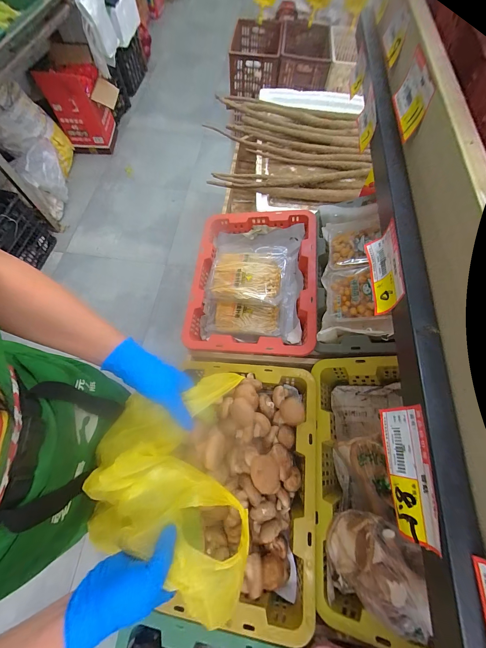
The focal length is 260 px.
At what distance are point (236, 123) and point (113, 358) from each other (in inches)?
34.32

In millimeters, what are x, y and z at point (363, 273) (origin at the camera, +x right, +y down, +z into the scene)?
(255, -107, 548)

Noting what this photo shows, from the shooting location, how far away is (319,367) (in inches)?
20.22

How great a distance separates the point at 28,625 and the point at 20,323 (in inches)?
12.11

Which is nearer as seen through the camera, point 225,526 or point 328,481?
point 225,526

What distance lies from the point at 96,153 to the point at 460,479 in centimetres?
254.8

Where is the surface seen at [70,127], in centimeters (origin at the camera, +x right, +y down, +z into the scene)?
(-123.4, -140.8, 185.4)

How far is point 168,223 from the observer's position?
161.4cm

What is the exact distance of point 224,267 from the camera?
2.061 ft

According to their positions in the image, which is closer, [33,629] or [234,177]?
[33,629]

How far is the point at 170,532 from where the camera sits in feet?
1.040

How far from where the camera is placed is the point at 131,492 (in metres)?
0.355

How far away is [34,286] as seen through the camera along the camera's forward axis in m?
0.307

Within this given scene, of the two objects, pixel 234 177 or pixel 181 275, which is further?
pixel 181 275

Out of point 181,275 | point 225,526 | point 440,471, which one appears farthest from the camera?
point 181,275

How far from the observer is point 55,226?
154.3 cm

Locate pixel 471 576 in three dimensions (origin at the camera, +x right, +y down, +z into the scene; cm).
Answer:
(12.9, 14.3, 14.6)

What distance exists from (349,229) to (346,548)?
61.1 centimetres

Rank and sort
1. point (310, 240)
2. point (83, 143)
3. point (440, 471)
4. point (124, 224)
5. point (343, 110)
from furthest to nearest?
point (83, 143) > point (124, 224) > point (343, 110) > point (310, 240) > point (440, 471)

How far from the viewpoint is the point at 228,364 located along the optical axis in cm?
52.5

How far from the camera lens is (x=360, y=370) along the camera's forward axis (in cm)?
47.9

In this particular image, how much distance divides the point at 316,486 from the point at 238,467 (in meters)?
0.139

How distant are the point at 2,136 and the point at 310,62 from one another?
208.6 cm
